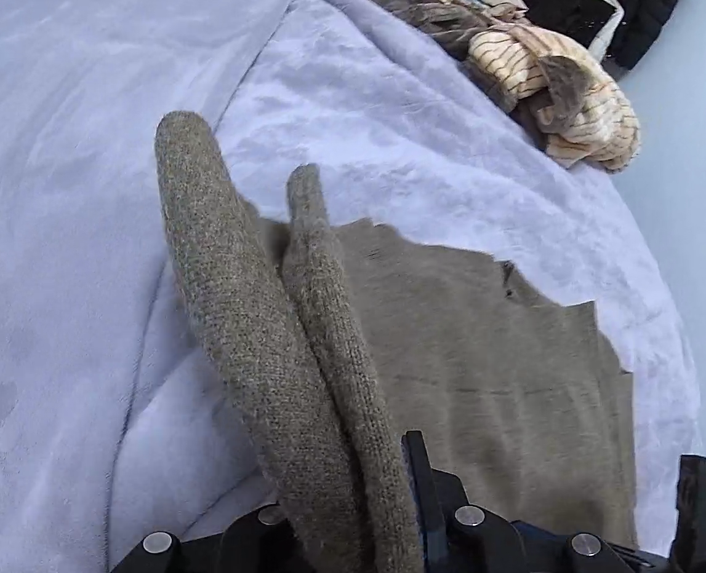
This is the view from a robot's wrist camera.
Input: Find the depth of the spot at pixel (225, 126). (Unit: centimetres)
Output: 28
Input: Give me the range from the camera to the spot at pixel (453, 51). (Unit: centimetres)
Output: 55
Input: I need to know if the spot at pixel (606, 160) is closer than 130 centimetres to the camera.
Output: Yes.
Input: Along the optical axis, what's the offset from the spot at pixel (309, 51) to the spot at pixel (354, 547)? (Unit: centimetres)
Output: -31
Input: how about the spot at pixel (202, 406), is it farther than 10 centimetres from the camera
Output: Yes.
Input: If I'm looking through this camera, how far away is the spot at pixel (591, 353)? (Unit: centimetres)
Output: 31
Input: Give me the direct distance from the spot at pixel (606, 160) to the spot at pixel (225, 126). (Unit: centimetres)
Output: 70
